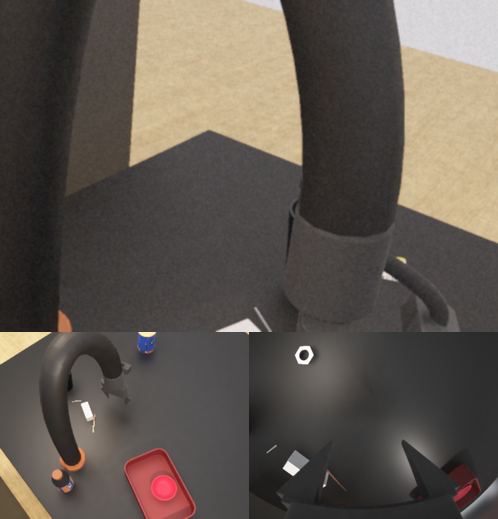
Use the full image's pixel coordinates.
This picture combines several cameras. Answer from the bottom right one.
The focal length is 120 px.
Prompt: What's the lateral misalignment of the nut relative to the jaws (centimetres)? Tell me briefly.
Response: Roughly 7.4 cm to the left for the nut.

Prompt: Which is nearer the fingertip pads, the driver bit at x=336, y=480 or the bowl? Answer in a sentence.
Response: The driver bit, it's closer.

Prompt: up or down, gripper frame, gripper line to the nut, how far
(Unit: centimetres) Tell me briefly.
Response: Just 8.9 cm up.

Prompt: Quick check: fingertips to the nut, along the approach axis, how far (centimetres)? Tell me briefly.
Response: Roughly 3.4 cm.

